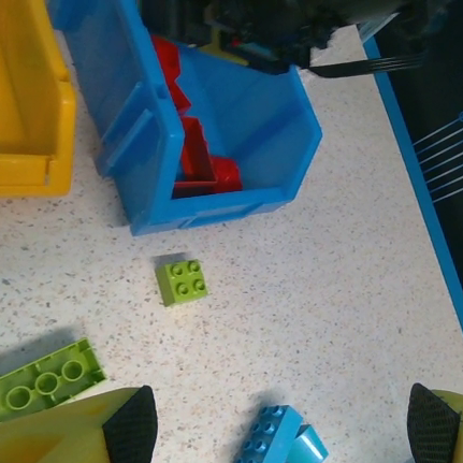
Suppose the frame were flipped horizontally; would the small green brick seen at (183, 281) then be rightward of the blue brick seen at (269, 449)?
yes

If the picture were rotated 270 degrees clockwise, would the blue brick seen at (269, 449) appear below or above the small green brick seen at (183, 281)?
above

